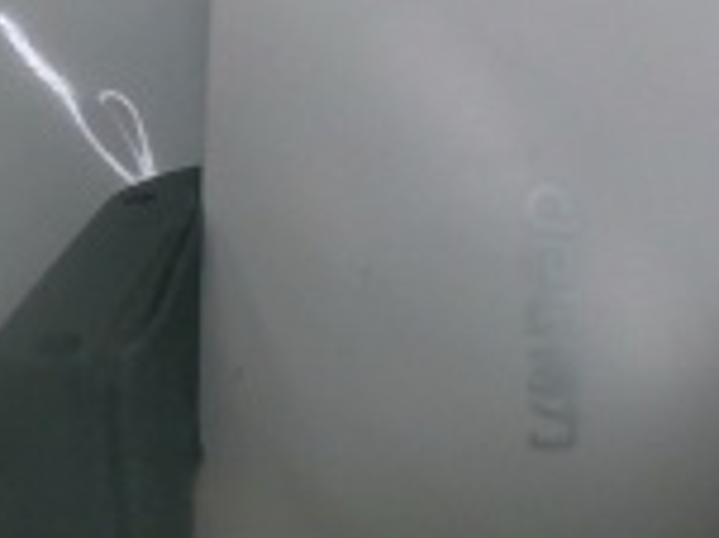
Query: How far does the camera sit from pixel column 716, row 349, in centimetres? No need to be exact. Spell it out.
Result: nine centimetres
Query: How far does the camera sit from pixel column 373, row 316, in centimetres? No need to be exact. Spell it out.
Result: nine centimetres
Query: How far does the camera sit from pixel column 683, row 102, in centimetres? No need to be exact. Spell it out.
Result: nine centimetres
